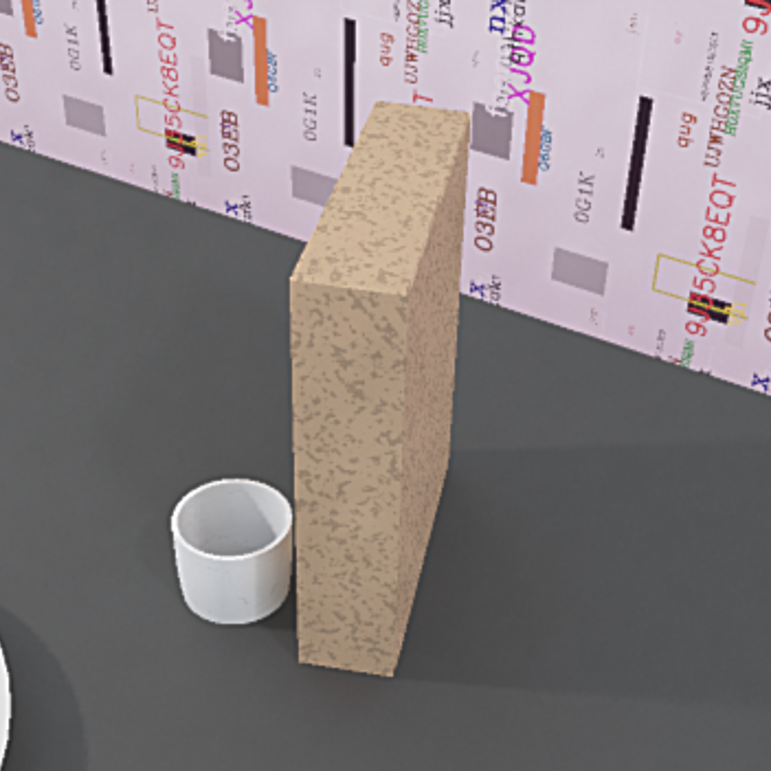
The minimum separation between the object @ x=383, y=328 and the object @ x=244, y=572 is 0.4 inches.
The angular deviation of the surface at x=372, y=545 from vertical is 0 deg.
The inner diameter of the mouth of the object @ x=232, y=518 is 1.4 inches.
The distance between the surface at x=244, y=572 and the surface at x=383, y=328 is 4.6 inches.
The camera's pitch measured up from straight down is 53 deg.
